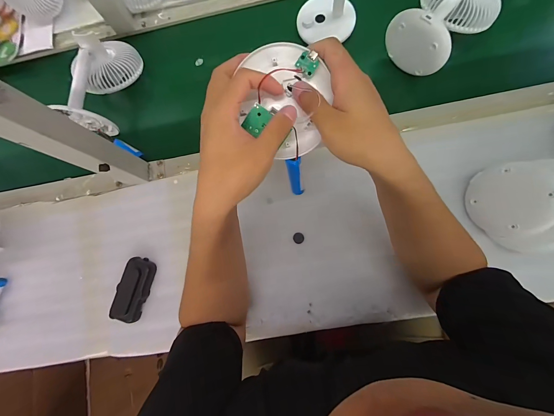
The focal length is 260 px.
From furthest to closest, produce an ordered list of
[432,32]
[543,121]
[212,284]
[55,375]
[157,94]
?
[55,375], [157,94], [543,121], [432,32], [212,284]

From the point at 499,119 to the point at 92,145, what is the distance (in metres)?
0.680

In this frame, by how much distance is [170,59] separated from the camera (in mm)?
559

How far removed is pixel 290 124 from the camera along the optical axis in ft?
0.788

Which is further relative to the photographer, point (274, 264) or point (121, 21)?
point (121, 21)

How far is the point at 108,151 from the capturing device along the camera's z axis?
39.9 cm

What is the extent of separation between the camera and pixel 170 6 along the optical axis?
1.824ft

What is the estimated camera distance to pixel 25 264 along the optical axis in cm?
50.7

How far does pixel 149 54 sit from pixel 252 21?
0.230 m

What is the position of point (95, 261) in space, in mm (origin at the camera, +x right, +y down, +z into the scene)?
(-349, 104, 499)

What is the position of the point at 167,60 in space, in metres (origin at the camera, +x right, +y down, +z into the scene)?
(-0.237, -0.317, 0.560)

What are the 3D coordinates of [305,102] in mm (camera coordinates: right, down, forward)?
(27, -103, 254)

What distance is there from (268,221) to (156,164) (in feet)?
0.824

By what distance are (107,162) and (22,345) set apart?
1.373 ft

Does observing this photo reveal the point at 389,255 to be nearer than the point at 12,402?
Yes

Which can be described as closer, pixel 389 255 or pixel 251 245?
pixel 389 255

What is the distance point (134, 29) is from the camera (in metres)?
0.555

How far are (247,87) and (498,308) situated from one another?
0.336 metres

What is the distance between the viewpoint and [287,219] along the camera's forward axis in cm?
44.5

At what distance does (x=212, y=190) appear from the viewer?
0.789 ft

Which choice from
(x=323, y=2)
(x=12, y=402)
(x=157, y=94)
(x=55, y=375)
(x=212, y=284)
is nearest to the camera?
(x=212, y=284)

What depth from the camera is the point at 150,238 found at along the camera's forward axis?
1.551 ft

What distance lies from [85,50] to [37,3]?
24.1 centimetres
